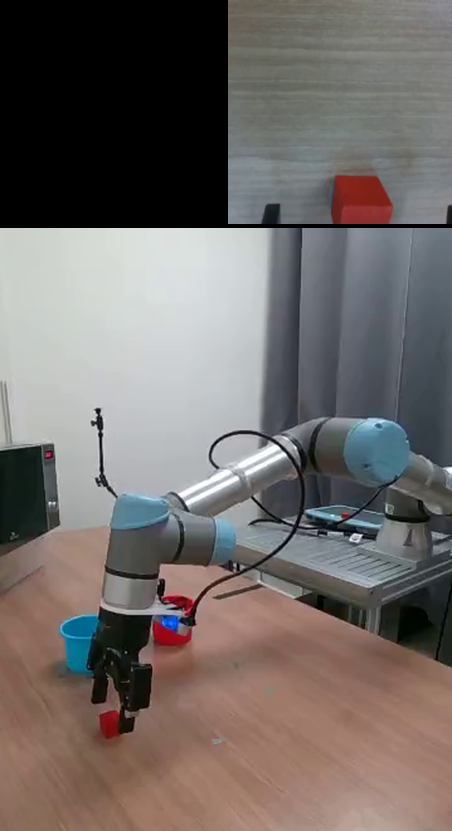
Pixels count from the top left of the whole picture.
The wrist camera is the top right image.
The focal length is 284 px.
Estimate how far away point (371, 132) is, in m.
0.156
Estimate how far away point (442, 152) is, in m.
0.162
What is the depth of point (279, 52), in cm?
13.8
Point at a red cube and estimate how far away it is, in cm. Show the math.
Position in the image: (360, 200)
Endpoints: (332, 199), (389, 199)
Size in pixels = 389 - 332 = 57 px
Real size ≈ 3.2 cm
Depth = focal length * real size / size in pixels = 284 * 3.2 / 57 = 15.9 cm
